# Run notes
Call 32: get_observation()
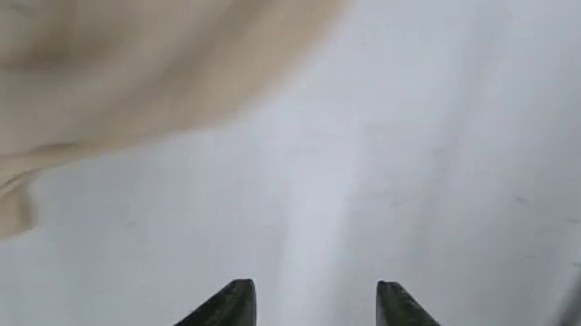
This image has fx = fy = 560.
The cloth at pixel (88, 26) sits 14.9 centimeters from the gripper's fingertips.
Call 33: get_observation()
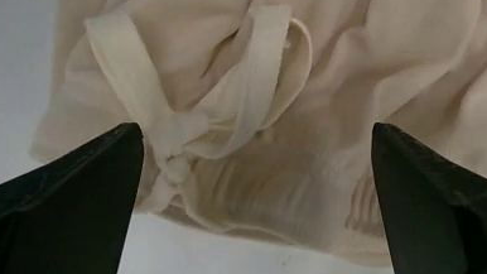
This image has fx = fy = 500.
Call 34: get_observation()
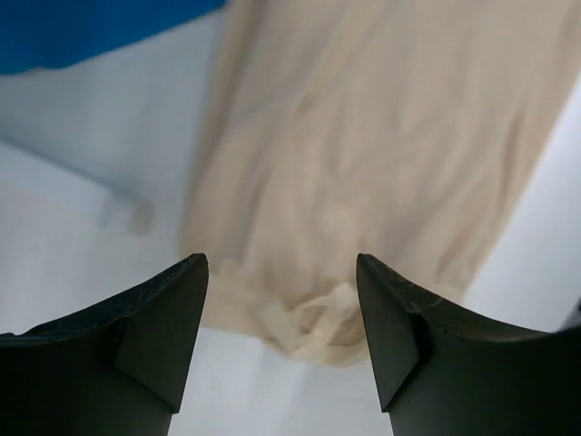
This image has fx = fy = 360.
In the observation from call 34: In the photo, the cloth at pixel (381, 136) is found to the right of the gripper.
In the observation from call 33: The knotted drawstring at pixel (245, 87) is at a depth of 16.7 centimeters.
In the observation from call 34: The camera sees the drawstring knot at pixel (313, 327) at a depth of 26.9 centimeters.
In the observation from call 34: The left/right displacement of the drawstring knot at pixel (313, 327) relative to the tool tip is 2.2 centimeters to the right.
